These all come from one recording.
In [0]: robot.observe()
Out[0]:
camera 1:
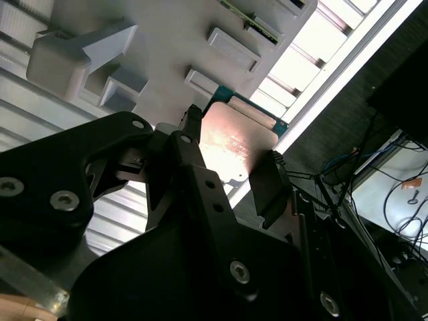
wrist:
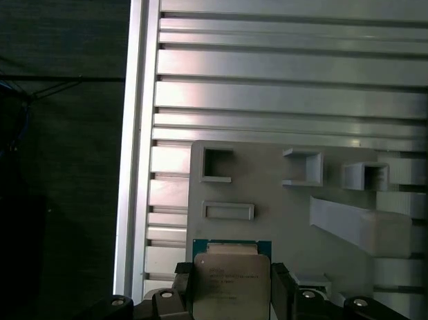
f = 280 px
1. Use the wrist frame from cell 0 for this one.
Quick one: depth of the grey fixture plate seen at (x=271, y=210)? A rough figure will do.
32cm
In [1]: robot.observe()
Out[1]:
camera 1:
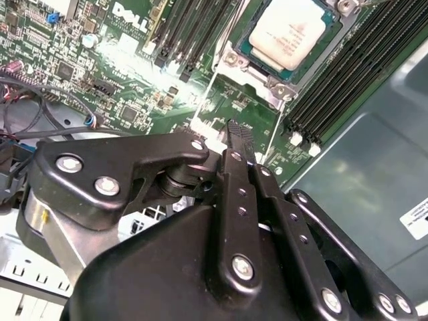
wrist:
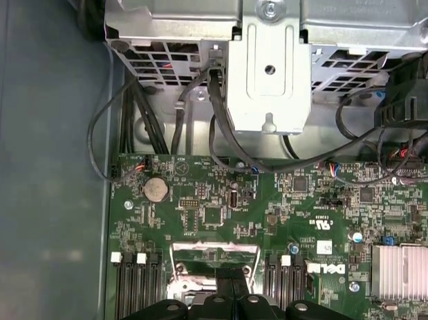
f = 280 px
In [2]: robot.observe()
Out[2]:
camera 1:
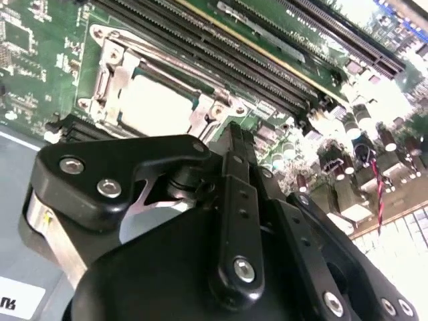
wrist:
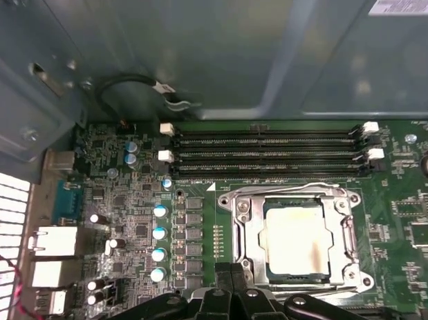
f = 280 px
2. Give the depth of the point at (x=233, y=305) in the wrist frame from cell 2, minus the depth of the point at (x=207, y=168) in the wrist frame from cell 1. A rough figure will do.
-13cm
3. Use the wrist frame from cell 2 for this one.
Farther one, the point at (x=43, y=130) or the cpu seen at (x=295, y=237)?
the cpu seen at (x=295, y=237)
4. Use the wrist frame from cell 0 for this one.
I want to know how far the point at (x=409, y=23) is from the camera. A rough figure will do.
33cm
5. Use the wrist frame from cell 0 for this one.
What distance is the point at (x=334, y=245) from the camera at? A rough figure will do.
31cm
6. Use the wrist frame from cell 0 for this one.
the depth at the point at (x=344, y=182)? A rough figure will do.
31cm
